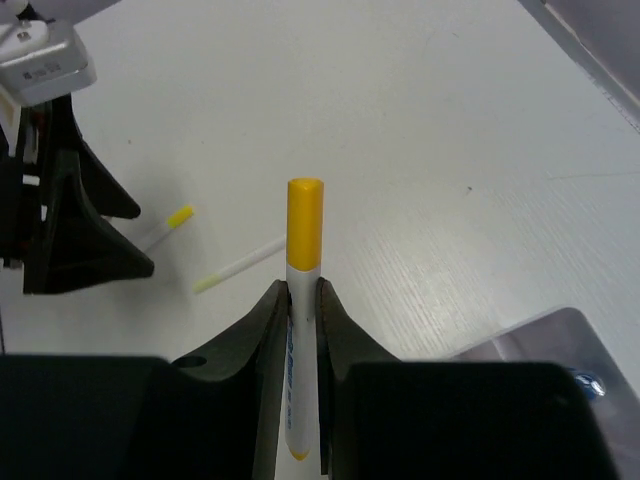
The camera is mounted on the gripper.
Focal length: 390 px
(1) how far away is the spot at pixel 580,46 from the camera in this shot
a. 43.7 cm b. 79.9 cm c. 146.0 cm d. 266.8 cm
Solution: a
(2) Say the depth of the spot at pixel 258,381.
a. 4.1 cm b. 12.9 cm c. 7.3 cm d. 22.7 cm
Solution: c
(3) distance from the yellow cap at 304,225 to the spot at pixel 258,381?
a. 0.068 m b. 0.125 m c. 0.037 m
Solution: a
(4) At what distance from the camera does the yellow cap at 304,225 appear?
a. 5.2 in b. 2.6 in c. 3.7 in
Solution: a
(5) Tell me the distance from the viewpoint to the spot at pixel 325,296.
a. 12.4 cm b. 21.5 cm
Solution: a
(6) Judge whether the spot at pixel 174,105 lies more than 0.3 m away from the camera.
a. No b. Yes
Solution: b
